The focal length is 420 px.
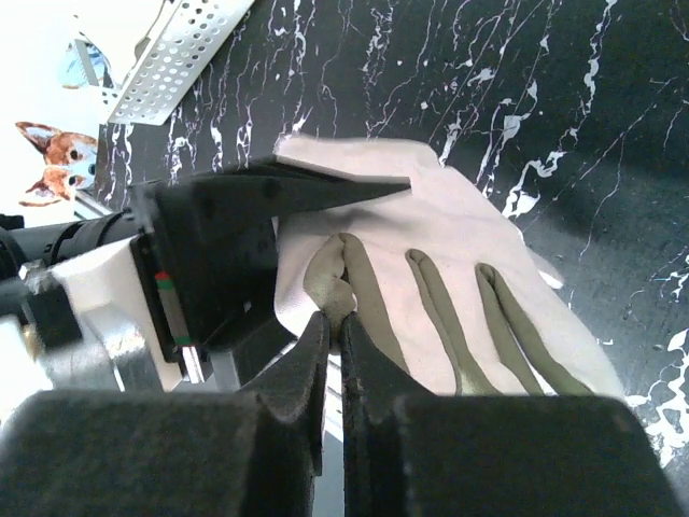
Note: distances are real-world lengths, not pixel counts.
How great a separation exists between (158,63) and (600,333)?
1.746ft

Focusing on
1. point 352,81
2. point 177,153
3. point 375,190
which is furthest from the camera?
point 177,153

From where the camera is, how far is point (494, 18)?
0.332 meters

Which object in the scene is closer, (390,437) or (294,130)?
(390,437)

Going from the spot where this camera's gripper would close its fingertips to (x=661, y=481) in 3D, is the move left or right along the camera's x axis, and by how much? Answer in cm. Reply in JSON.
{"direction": "right", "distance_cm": 2.5}

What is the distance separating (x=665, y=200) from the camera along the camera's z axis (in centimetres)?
27.9

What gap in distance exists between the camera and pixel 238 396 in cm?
3.4

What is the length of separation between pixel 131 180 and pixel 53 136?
196 mm

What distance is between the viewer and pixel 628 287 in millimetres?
296

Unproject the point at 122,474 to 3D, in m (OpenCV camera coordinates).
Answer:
(-0.016, 0.015, 0.029)

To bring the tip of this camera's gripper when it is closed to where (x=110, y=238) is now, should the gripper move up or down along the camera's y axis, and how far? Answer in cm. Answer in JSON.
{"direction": "up", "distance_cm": 3.0}

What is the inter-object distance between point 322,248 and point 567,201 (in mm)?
226

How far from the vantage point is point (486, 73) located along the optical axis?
340mm

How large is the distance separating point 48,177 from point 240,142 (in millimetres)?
462

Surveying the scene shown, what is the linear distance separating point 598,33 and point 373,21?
19.5 cm

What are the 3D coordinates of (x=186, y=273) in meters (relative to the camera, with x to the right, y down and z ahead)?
(-0.057, 0.004, 0.150)

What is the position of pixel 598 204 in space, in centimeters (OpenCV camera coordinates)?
(18.2, -4.3, 30.2)

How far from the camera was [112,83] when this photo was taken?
0.583 metres

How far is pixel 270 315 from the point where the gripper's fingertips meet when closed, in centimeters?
4.2

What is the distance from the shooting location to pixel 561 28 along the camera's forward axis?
0.306m

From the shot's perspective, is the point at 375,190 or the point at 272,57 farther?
the point at 272,57

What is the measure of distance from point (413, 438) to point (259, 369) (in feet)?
0.484

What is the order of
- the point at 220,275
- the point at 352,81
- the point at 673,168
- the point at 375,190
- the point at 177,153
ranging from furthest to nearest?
the point at 177,153
the point at 352,81
the point at 673,168
the point at 375,190
the point at 220,275

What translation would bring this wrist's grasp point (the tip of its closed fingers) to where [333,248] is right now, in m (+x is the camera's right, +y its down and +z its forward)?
(-0.003, -0.026, 0.027)

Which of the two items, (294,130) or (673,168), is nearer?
(673,168)

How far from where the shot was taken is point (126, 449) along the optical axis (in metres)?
0.030

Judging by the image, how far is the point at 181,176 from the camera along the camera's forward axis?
59.2 cm
